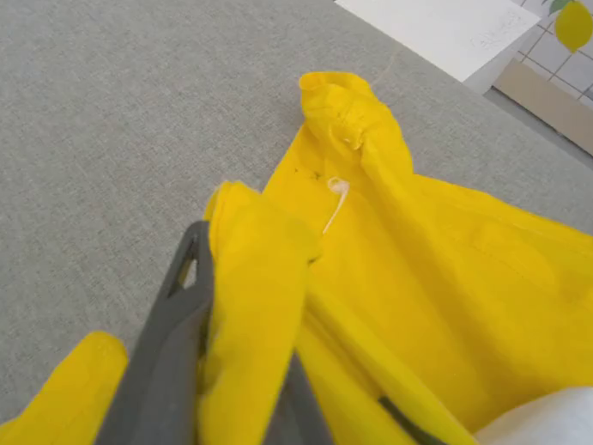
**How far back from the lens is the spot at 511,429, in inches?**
about 5.7 inches

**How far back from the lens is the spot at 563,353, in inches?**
about 7.6 inches

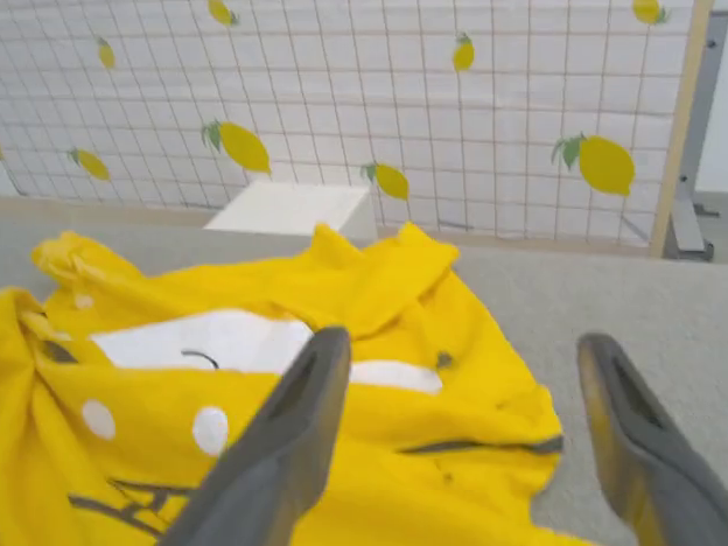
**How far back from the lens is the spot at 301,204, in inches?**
about 37.0 inches

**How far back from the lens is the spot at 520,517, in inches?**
about 8.1 inches

